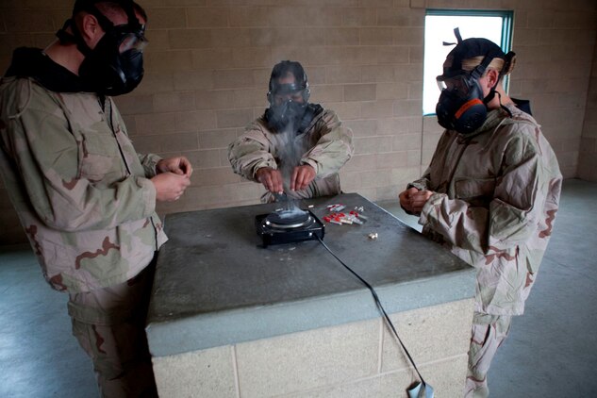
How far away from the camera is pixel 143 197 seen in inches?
42.9

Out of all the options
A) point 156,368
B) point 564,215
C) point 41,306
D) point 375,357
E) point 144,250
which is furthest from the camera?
point 564,215

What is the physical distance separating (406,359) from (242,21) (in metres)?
3.60

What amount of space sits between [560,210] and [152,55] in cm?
459

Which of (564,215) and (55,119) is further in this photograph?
(564,215)

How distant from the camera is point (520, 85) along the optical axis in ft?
15.9

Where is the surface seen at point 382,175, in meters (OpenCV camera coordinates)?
(1.01, -0.28, 4.61)

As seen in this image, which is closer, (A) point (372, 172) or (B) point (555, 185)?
(B) point (555, 185)

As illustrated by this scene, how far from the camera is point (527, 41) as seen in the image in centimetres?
471

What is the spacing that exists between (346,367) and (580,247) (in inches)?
127

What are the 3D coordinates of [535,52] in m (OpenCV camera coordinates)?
(2.95, -1.83, 4.78)

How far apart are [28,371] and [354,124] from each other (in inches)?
140

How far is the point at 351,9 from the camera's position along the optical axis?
4.03 metres

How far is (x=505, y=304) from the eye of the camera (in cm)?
134

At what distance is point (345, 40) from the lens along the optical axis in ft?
13.5

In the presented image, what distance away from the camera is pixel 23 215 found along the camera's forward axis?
1.09 m

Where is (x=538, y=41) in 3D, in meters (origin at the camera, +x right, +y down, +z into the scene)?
(2.99, -1.96, 4.76)

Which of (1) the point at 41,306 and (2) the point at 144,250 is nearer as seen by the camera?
(2) the point at 144,250

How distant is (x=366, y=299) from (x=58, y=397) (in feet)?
5.83

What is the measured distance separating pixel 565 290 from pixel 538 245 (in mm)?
1703

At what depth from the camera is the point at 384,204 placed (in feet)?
15.1

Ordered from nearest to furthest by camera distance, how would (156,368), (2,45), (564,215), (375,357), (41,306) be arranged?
(156,368)
(375,357)
(41,306)
(2,45)
(564,215)

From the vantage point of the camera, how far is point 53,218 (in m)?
1.00
